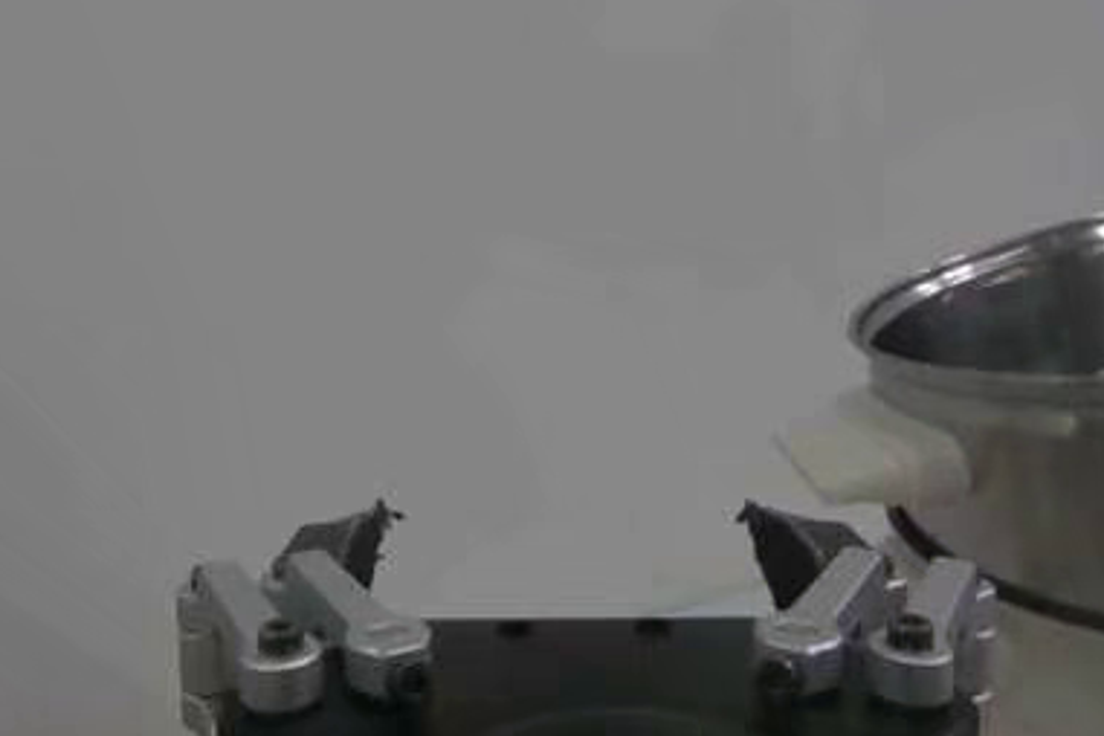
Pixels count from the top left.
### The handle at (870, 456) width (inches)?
Maybe 2.5 inches.

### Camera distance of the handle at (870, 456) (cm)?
About 31.7 centimetres from the camera.

